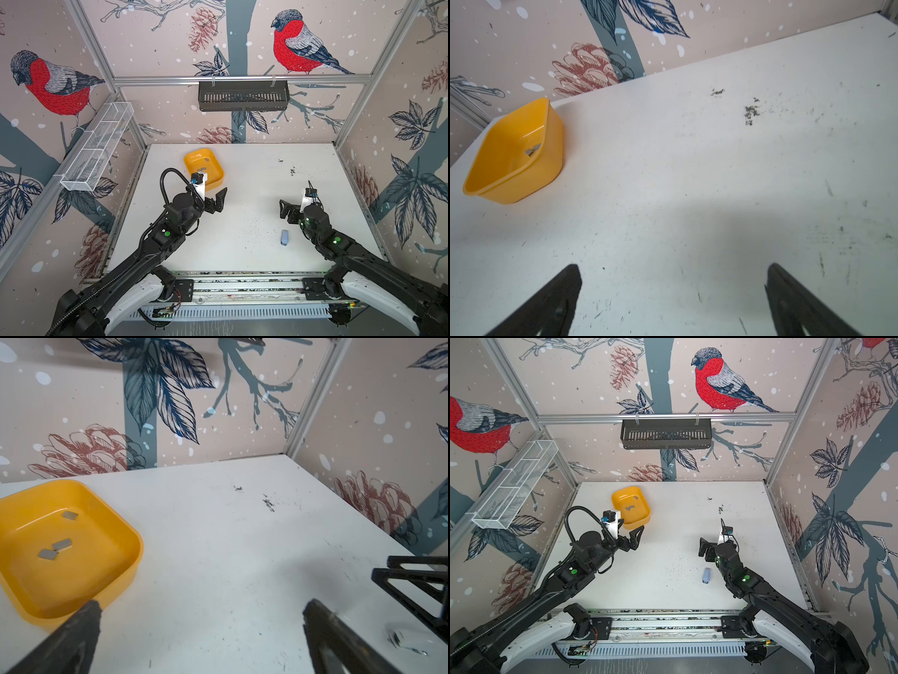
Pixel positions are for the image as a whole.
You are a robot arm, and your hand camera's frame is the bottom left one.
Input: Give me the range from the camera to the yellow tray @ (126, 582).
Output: roughly 12.4 in
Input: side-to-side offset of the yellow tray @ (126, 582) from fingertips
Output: left 4.3 in
